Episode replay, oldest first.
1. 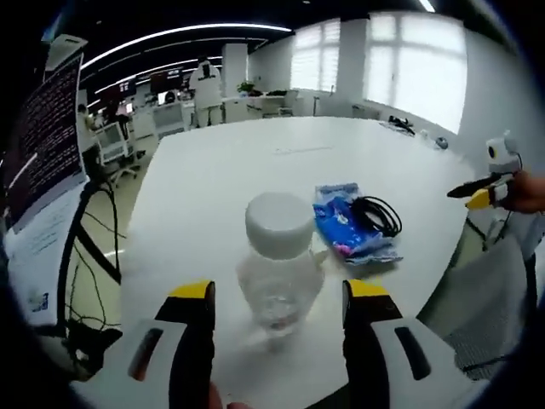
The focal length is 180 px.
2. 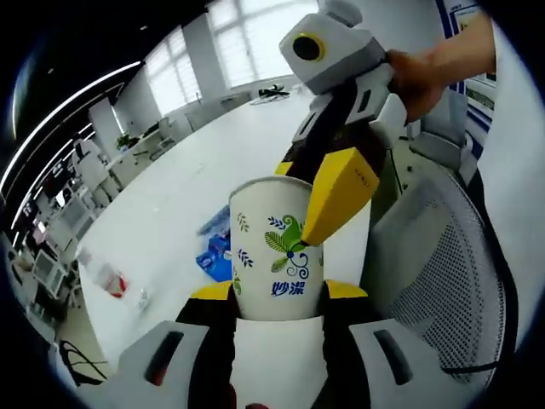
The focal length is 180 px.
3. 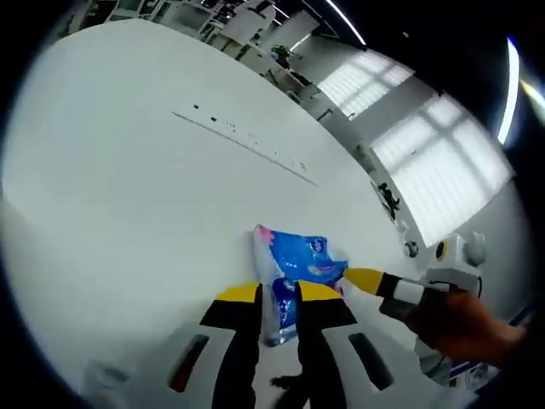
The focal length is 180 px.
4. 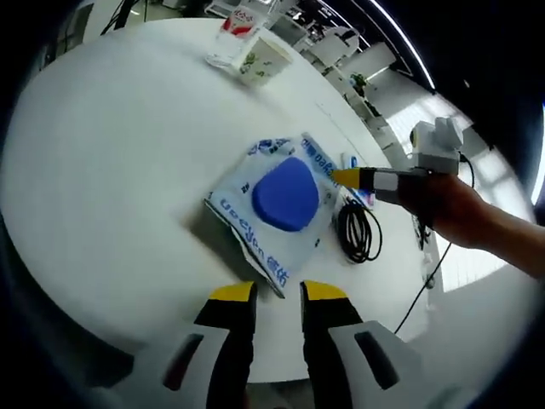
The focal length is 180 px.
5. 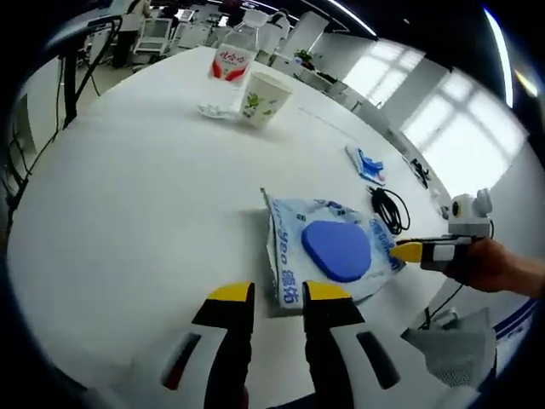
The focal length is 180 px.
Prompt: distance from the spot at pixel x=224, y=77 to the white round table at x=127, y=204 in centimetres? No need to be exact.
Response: 19

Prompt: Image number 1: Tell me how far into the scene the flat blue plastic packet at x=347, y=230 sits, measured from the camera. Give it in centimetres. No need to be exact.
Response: 29

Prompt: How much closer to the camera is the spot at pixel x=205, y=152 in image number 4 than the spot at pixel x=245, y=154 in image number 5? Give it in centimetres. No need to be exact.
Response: 7

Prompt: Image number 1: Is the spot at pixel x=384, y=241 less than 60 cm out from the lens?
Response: yes

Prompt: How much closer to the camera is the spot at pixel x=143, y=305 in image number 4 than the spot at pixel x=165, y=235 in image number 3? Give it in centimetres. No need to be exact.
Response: 3

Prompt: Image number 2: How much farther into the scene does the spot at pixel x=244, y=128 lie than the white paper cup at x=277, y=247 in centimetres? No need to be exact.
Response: 80

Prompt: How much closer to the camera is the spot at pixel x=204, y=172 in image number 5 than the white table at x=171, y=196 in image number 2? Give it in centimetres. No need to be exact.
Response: 36

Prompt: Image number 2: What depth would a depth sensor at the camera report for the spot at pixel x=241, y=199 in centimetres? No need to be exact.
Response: 11

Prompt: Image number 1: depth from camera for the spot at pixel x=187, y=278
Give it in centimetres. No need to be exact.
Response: 23

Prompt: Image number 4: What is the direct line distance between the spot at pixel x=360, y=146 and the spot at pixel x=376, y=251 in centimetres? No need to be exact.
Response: 42

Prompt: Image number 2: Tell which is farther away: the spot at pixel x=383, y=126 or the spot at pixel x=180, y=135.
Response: spot at pixel x=180, y=135

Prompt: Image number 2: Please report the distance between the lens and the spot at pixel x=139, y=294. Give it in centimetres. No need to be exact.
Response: 27

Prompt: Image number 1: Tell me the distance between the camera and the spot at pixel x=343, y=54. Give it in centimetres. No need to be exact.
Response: 236

